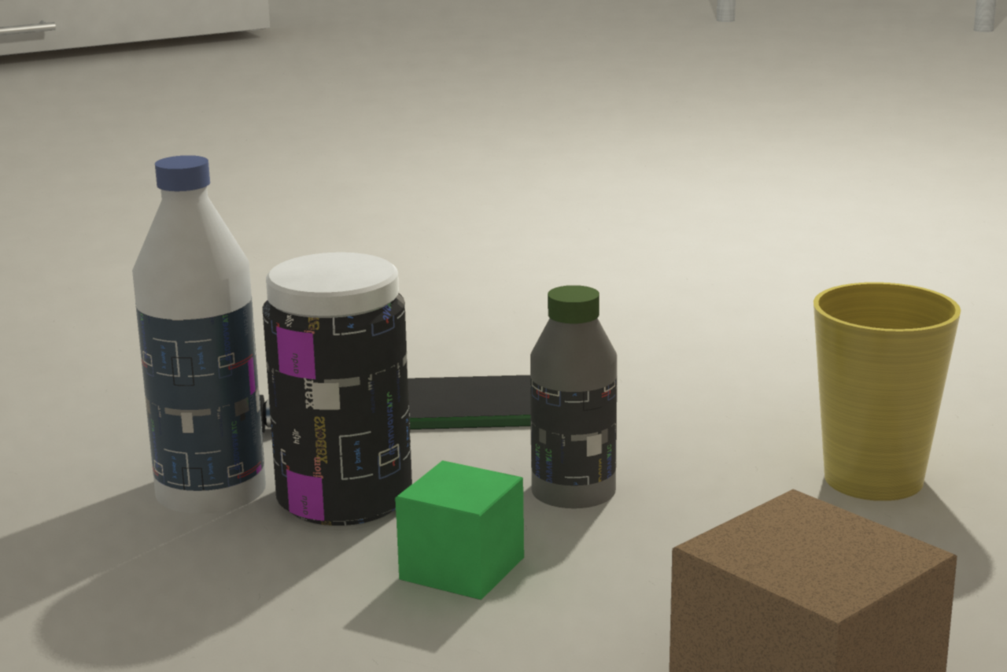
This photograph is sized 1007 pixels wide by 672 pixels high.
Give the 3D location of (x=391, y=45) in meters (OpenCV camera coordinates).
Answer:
(-0.161, -0.419, 2.321)

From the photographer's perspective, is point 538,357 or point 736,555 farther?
point 538,357

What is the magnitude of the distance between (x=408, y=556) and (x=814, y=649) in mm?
260

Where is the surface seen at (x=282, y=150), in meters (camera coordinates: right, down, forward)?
(-0.241, -0.202, 1.760)

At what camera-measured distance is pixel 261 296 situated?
131.4 centimetres

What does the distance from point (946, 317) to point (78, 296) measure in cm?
71.4

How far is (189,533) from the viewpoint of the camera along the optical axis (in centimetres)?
93.2

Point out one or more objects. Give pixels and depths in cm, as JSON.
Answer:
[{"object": "cube", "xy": [460, 529], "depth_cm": 84.5}, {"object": "bottle", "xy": [573, 404], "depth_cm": 92.9}]

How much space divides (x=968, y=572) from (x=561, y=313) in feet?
0.869

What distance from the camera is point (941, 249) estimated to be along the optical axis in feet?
4.592

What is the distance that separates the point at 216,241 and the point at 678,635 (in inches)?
13.87

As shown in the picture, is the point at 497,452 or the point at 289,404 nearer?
the point at 289,404

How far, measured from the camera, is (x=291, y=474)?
92.9cm

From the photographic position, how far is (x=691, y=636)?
0.740 metres

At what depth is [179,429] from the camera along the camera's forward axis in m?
0.936

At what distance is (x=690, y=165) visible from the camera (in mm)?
1675

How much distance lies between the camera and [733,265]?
4.490 ft
